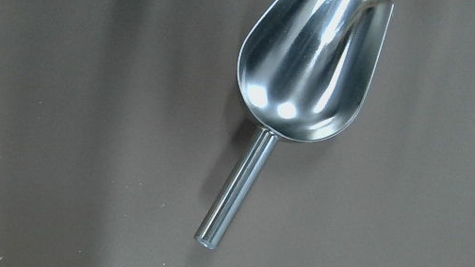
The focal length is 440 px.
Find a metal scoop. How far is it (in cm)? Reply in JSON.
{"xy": [308, 57], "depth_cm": 32.4}
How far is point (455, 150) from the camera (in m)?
0.365
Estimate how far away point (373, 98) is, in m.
0.357
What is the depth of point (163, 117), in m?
0.352
